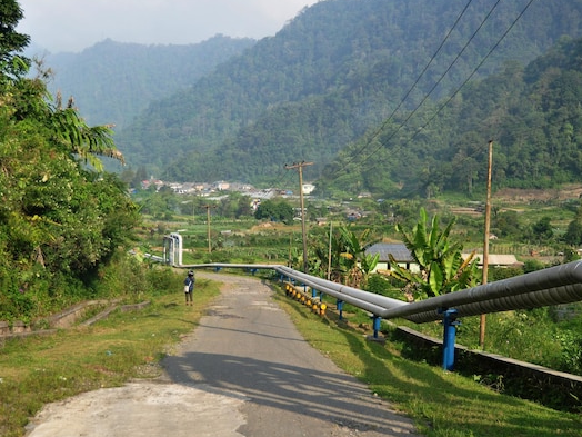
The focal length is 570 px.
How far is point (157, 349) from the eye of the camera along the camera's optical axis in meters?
14.3

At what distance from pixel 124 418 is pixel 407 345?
33.8 ft

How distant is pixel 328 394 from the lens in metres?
9.84

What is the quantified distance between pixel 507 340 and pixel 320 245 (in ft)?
102

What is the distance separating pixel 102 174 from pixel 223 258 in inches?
1838

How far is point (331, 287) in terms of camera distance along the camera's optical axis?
23922mm

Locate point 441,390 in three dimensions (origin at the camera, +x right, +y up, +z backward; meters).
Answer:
(2.74, -3.14, -10.46)

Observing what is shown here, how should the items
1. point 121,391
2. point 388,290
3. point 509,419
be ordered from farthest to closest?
point 388,290 → point 121,391 → point 509,419

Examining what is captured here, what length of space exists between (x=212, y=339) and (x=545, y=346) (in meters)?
9.80

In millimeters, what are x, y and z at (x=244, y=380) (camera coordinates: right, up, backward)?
(-873, -3073, -10835)

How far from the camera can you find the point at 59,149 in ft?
73.0

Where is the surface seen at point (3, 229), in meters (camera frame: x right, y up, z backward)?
(-8.01, -0.31, -15.88)

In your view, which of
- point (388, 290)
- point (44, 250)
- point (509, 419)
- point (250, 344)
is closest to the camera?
point (509, 419)

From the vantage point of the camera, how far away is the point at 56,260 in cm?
2033

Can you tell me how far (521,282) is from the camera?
9315 millimetres

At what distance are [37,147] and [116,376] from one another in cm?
1108

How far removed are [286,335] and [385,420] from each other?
394 inches

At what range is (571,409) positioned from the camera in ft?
31.0

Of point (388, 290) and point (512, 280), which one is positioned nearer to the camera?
point (512, 280)

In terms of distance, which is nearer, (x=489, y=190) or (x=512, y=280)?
(x=512, y=280)

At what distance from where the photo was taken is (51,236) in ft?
57.4

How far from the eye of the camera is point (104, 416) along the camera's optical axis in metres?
8.25
